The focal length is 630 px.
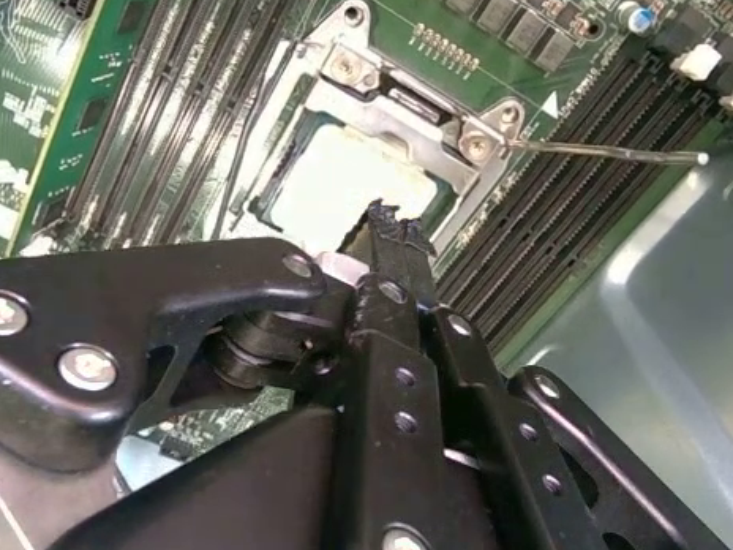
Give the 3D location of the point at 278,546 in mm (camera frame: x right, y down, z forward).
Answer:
(-9, 28, 64)

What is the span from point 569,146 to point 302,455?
155mm

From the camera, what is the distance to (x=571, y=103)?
19.4 centimetres

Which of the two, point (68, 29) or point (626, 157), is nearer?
point (68, 29)

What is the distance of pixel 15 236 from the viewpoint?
0.171 meters

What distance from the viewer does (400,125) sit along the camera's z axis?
18.9 centimetres

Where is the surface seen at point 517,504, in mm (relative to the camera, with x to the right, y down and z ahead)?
(19, 29, 79)

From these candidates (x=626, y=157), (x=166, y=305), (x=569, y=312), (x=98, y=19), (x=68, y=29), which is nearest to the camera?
(x=166, y=305)

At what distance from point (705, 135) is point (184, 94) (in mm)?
161

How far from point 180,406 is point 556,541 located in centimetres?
5.8

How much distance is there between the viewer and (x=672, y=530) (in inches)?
3.70

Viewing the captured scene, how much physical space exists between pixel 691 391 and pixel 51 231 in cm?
19.4

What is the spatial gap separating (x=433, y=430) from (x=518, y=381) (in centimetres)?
4.2

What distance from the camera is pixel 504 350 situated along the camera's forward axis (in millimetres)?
242

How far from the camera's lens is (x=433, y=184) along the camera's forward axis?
19.9 cm

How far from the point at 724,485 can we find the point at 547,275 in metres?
0.091

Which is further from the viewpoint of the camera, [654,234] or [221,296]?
[654,234]

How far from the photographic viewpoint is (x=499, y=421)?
0.308 ft

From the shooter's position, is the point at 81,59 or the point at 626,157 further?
the point at 626,157

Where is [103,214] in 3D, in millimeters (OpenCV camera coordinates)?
(-86, -20, 202)

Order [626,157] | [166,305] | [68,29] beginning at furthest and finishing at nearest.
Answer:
[626,157]
[68,29]
[166,305]

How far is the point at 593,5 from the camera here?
18.0 cm

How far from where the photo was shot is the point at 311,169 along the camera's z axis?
19.4cm
